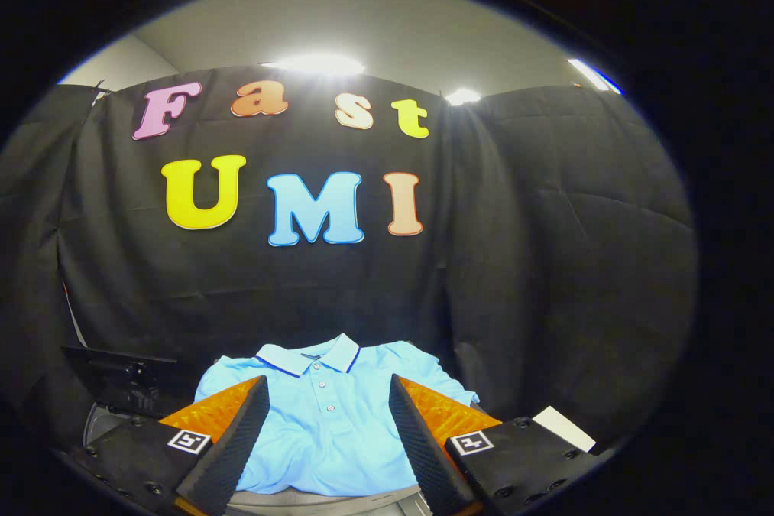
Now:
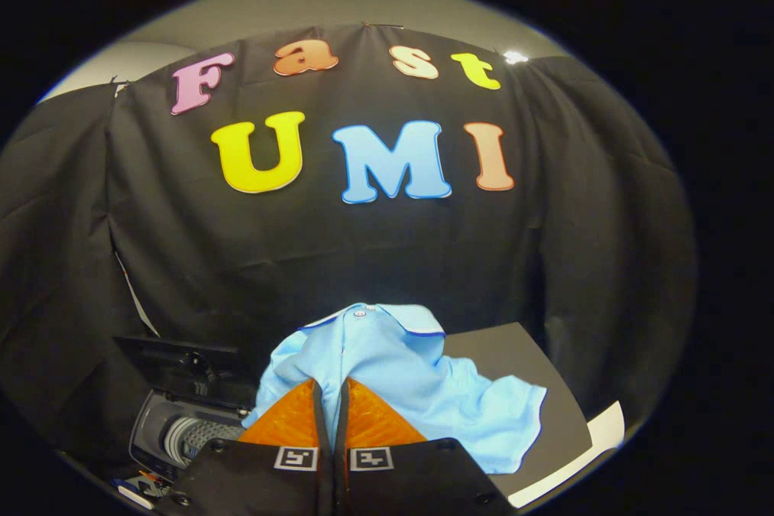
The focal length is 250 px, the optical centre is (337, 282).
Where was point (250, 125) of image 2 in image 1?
[198, 164]
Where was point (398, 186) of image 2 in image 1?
[317, 232]
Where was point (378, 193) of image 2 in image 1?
[300, 238]
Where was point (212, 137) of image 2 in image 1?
[163, 170]
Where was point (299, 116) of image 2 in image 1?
[241, 160]
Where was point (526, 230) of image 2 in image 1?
[434, 269]
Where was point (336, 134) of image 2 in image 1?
[270, 181]
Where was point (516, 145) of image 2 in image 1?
[429, 192]
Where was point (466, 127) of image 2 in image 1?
[385, 177]
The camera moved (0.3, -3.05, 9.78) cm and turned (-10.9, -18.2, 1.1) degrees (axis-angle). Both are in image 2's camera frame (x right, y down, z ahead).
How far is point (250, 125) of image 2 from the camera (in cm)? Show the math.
In image 1: (198, 164)
Lens distortion: too large to triangulate
Depth by eye ≈ 65.7 cm
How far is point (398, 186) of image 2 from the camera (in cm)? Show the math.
In image 1: (317, 232)
Lens distortion: too large to triangulate
Depth by eye ≈ 74.7 cm
